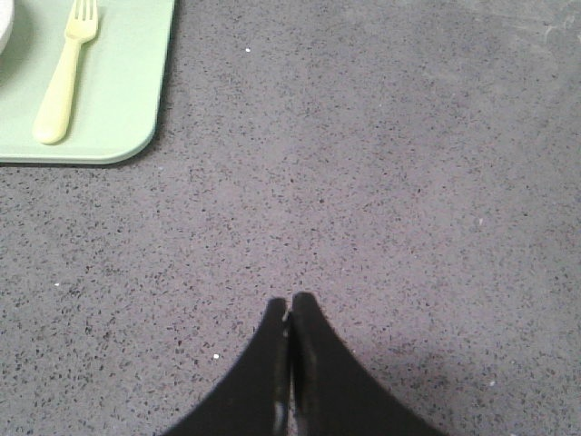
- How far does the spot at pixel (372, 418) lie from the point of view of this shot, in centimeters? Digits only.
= 6.4
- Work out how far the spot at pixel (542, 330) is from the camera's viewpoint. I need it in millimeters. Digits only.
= 279
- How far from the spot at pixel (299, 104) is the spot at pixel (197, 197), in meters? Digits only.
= 0.119
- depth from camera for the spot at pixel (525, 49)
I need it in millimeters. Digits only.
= 428
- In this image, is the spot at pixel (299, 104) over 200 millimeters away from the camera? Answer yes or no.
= yes
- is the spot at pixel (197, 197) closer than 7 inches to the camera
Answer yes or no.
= no
